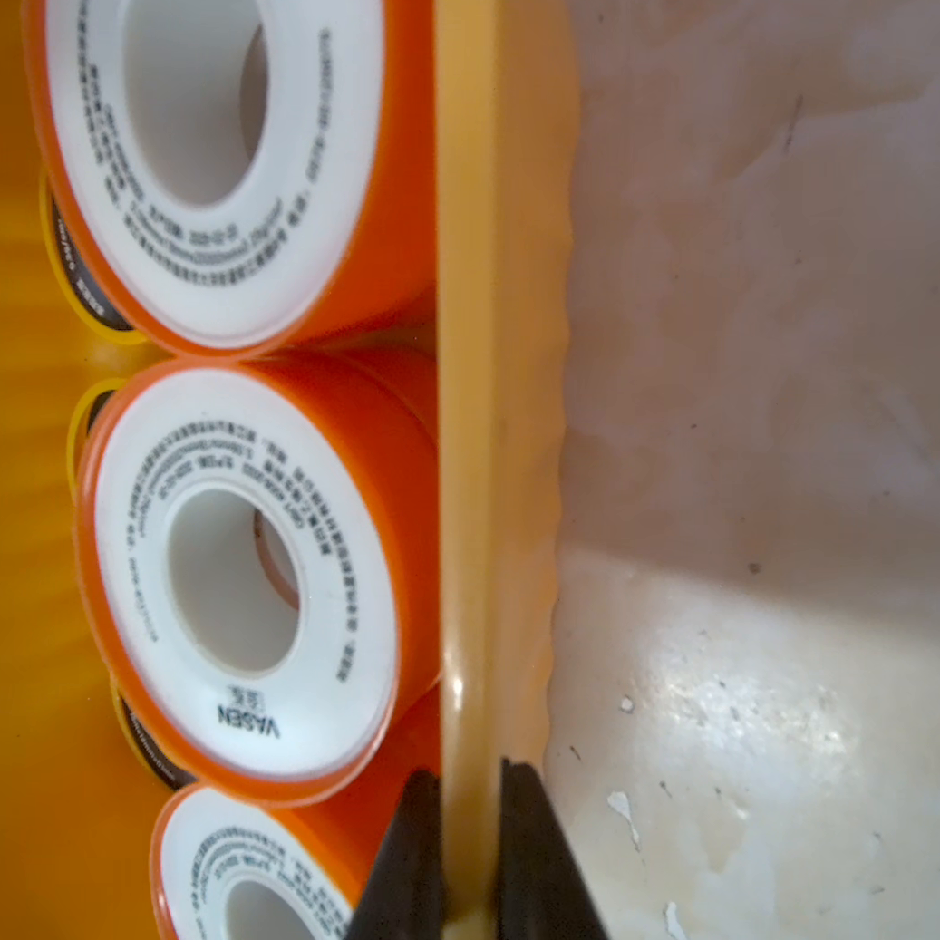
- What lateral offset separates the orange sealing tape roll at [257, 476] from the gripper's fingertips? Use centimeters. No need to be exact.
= 4 to the left
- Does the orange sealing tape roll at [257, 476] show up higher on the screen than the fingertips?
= yes
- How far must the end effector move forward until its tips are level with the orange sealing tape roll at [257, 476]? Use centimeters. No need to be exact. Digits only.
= 3
